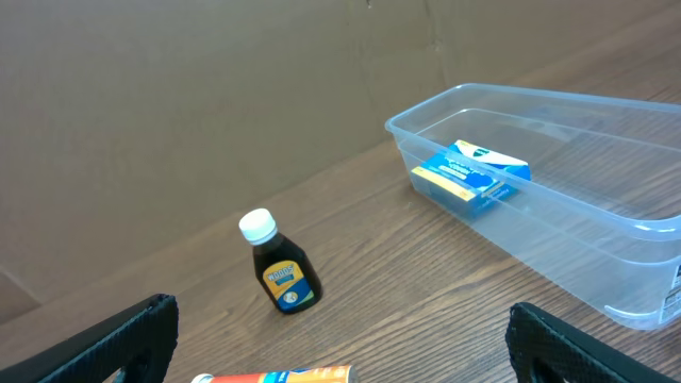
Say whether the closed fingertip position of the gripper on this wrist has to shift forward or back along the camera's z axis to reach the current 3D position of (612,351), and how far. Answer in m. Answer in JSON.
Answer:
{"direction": "back", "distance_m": 0.030}

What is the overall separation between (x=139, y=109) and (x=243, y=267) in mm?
284

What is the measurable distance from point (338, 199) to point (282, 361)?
0.259 meters

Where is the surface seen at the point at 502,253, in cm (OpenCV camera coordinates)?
(14.9, 5.7, 31.8)

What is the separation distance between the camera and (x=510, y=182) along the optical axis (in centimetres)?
24.7

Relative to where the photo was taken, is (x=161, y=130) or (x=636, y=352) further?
(x=161, y=130)

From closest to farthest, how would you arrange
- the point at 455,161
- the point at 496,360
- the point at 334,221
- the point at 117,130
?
the point at 496,360 → the point at 455,161 → the point at 334,221 → the point at 117,130

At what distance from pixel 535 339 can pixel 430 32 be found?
23.84 inches

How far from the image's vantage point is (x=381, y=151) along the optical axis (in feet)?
2.000

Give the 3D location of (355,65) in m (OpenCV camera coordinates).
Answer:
(0.023, -0.212, 0.576)

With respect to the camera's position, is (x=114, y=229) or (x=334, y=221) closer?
(x=334, y=221)

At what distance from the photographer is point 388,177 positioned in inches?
20.49

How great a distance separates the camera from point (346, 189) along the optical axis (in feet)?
1.760

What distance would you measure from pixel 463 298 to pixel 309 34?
1.455ft

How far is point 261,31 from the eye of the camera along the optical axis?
51.5 centimetres

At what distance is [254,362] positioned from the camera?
31.7 centimetres

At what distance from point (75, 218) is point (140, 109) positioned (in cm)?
20.9

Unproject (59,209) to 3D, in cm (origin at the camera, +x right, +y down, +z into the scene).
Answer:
(-43.8, 2.5, 52.8)

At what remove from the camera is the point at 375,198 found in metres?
0.484

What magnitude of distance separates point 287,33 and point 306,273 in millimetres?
378

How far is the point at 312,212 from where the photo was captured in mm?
518

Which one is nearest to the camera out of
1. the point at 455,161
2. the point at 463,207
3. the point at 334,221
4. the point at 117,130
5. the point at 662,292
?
the point at 662,292

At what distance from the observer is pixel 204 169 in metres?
0.570

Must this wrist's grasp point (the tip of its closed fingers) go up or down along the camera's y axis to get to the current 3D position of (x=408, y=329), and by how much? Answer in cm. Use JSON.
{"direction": "down", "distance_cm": 8.0}

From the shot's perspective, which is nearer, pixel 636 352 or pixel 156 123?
pixel 636 352

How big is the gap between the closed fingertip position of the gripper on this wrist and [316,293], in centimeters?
26.6

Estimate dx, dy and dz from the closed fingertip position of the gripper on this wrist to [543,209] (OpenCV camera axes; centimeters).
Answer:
(13.9, -2.2, 14.1)
